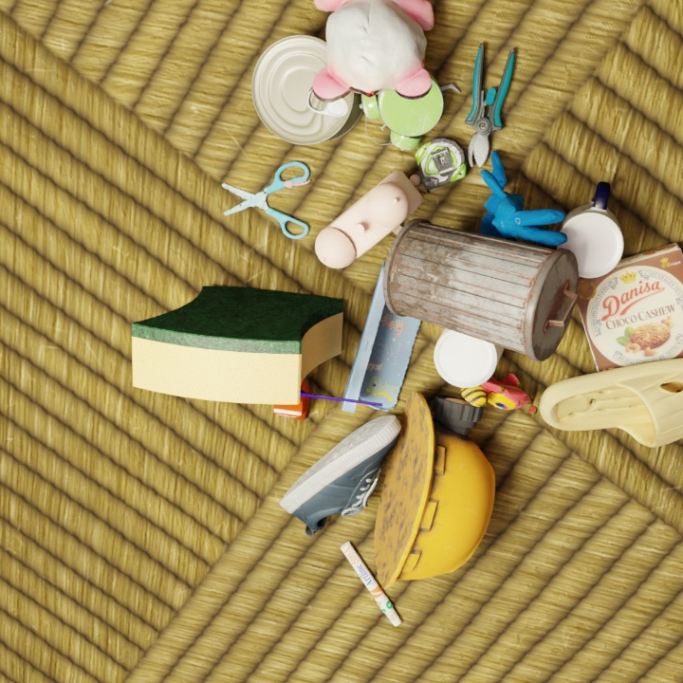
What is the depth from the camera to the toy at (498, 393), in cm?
114.4
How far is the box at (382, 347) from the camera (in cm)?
116.3
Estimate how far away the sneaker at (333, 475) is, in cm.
120.0
